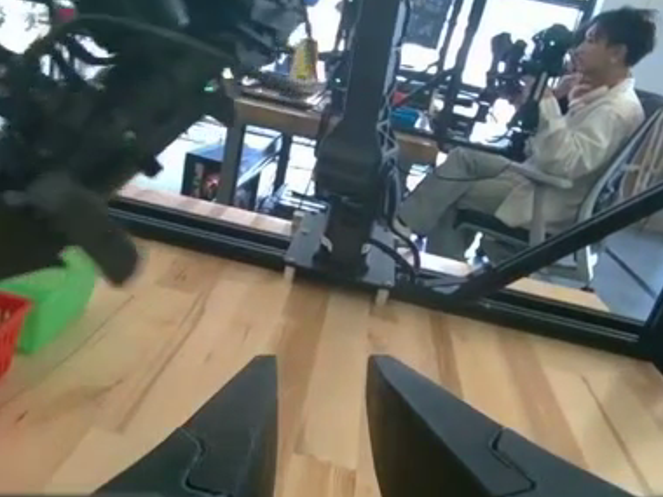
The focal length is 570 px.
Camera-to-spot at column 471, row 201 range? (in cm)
Maybe 227.0 centimeters.

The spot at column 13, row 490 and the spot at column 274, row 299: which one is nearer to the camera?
Going with the spot at column 13, row 490.

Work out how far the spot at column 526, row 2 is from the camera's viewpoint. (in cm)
About 361.9 centimeters from the camera.

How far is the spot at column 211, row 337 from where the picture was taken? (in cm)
49.1 centimeters from the camera.

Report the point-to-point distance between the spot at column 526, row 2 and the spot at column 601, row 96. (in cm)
Just about 198.5 centimeters.

